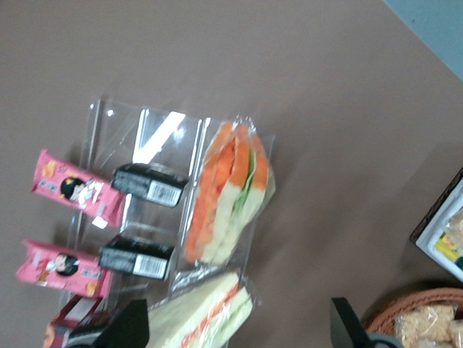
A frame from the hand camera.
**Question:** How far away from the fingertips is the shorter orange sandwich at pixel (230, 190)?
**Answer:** 3.8 in

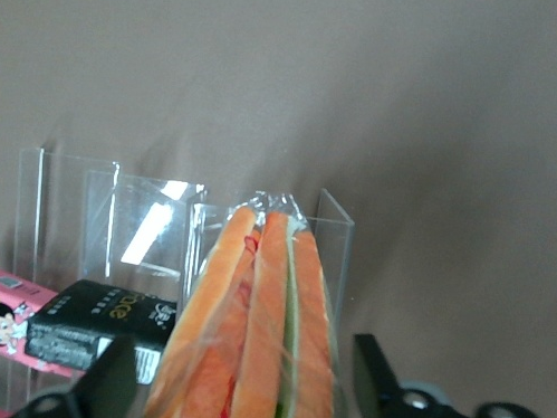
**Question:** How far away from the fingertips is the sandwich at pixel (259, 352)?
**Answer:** 1.0 in

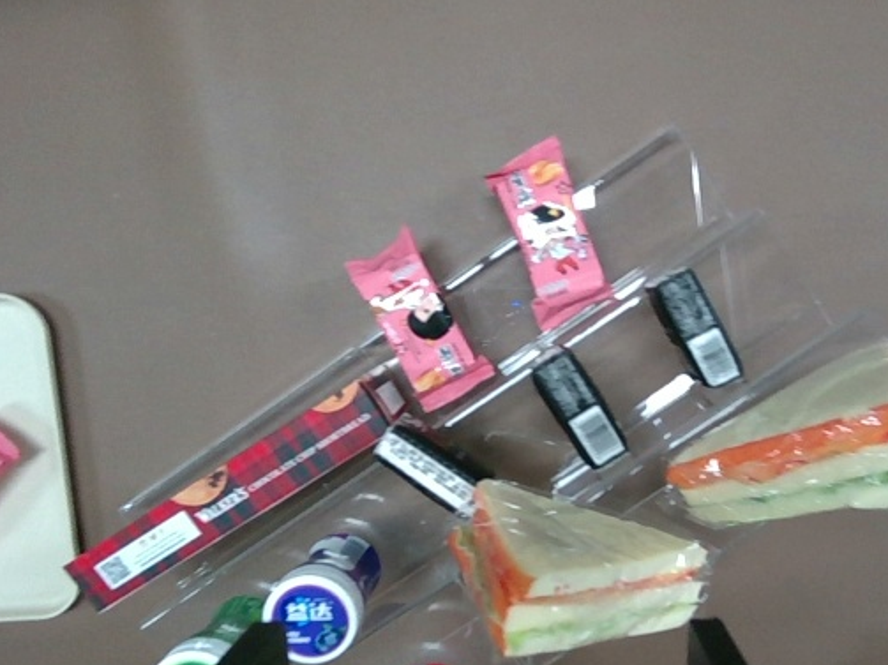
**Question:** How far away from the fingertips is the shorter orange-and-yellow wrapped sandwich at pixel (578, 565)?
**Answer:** 7.0 in

